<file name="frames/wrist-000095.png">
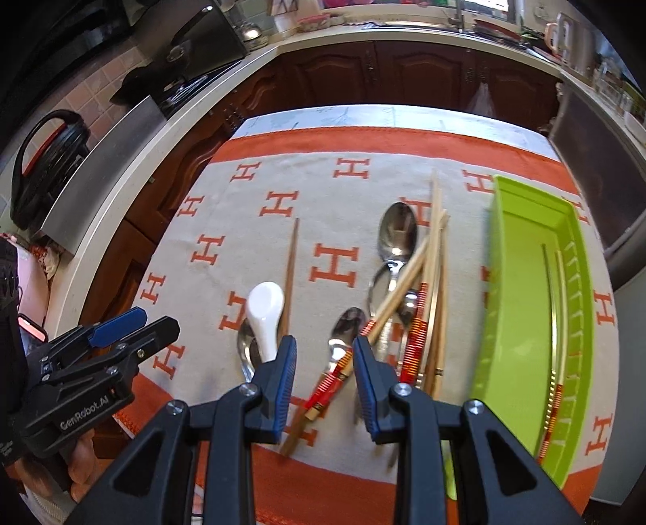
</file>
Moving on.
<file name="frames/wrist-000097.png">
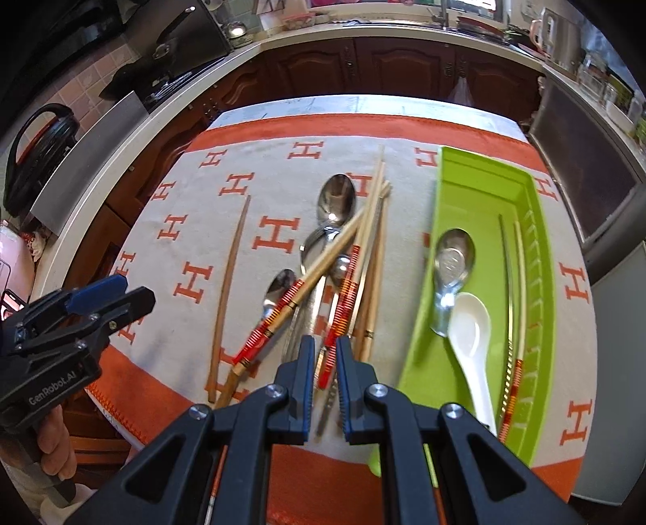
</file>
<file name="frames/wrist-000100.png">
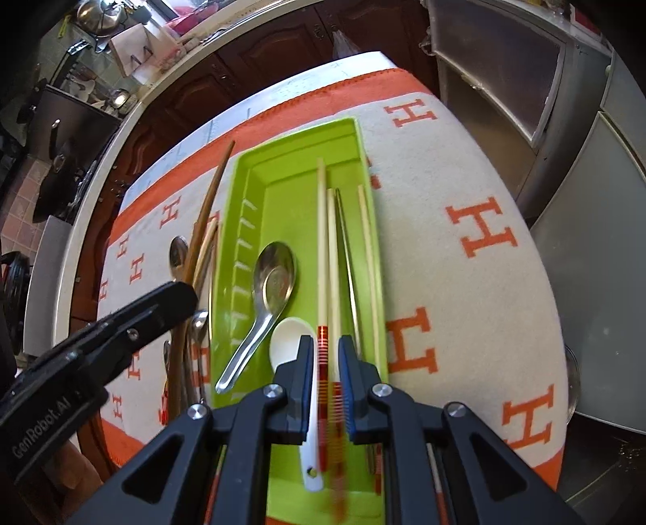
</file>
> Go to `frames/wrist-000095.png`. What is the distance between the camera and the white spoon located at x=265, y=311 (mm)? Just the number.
223
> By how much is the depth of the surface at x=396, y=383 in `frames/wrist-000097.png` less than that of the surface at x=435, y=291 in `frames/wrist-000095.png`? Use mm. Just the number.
32
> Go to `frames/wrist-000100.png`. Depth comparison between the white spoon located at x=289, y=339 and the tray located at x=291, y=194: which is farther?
tray
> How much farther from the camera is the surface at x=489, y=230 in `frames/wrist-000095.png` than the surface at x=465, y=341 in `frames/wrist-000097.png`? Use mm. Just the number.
57
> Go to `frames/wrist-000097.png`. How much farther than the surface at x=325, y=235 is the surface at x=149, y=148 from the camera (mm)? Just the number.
139
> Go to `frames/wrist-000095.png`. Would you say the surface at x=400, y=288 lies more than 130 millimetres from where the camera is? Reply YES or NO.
YES
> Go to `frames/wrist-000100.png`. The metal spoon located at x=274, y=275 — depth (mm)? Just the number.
196
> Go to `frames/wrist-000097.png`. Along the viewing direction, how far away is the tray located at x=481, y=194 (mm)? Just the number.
235
